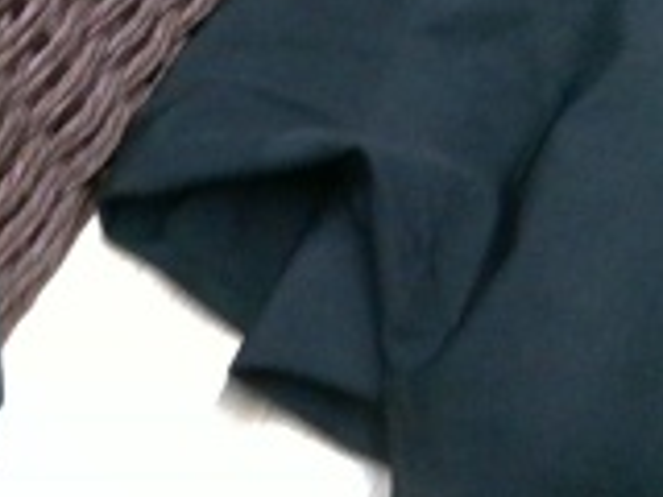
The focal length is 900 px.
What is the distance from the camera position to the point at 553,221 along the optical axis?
0.603 ft

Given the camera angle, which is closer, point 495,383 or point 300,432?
point 495,383

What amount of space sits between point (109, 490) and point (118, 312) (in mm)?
43

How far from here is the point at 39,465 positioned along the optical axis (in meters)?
0.209

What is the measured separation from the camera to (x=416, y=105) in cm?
22.1

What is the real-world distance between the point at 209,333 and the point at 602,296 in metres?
0.094

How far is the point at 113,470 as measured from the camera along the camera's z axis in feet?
0.678

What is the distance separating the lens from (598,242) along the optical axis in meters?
0.181

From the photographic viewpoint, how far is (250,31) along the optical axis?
230 mm

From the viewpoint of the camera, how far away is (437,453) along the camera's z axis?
6.96 inches

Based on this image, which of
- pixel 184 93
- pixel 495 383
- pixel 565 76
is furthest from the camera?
pixel 184 93

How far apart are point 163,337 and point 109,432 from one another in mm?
25

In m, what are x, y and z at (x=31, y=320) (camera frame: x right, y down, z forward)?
(-0.075, 0.018, 0.227)

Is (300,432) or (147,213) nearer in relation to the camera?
(300,432)

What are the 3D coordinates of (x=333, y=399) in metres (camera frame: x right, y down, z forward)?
(0.000, 0.034, 0.206)

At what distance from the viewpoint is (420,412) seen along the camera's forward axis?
181mm

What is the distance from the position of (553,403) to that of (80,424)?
109 millimetres

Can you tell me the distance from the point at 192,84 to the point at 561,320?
11.0cm

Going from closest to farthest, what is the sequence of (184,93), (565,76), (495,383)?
(495,383)
(565,76)
(184,93)

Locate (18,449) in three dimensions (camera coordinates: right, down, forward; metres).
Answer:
(-0.072, 0.046, 0.211)

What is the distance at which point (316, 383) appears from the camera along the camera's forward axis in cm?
20.8

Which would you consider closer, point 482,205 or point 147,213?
point 482,205

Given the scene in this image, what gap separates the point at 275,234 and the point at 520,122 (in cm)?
6.4
